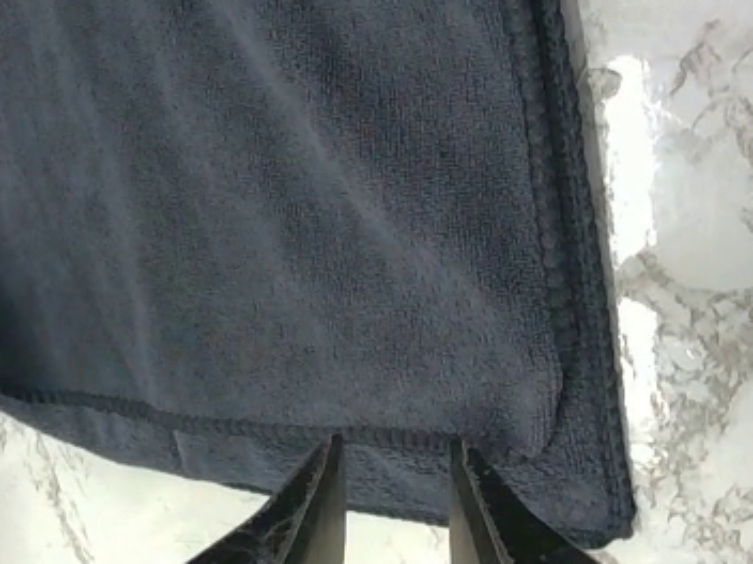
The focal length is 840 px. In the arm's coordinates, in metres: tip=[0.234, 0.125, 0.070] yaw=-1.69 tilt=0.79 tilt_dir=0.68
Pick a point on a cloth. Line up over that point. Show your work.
Cloth: pixel (234, 184)
Going straight down, the gripper lands at: (529, 377)
Error right in the image ~ -0.092 m
Error up in the image ~ 0.035 m
Image right, in the arm's axes = (cos(yaw), sin(yaw)) = (cos(-1.69), sin(-1.69)) = (-0.119, -0.993)
Image up, in the arm's axes = (-sin(yaw), cos(yaw)) = (0.993, -0.119)
Move = error right * image right + error up * image up = -0.092 * (-0.119, -0.993) + 0.035 * (0.993, -0.119) = (0.046, 0.087) m
Target = tip + move = (0.234, 0.125) + (0.046, 0.087) = (0.280, 0.212) m
Distance to move = sqrt(0.046**2 + 0.087**2) = 0.098 m
Lined up already (within 0.02 m)? 0.098 >= 0.02, so no
